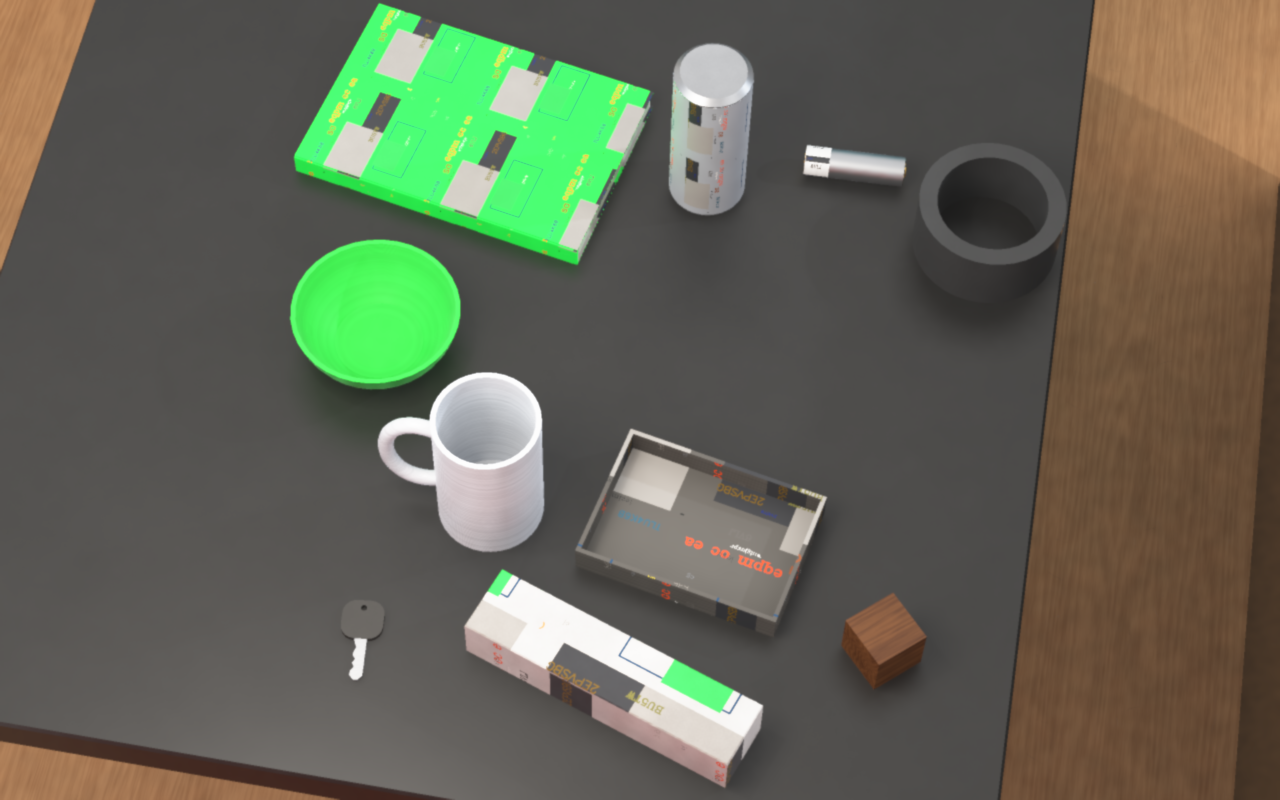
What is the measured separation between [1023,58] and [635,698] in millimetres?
597

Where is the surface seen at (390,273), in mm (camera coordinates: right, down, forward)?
(-170, -86, 1900)

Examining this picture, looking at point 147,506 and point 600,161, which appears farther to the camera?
point 600,161

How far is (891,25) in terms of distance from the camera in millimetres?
2040

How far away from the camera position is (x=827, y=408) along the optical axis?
187.5 cm

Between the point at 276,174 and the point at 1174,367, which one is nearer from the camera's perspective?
the point at 276,174

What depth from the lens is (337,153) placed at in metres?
1.954

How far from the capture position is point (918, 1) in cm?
205.2

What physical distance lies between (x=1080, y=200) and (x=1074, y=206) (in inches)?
0.40

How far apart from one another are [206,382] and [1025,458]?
55.0 centimetres

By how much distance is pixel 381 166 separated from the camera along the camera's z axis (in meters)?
1.949

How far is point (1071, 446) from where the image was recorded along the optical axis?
2702mm

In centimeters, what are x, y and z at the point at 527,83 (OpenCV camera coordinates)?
(-8.0, -22.5, 198.7)

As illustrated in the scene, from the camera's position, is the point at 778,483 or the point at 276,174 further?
the point at 276,174

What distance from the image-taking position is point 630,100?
1.981m

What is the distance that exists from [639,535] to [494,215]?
0.858 feet

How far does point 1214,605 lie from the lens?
261.8cm
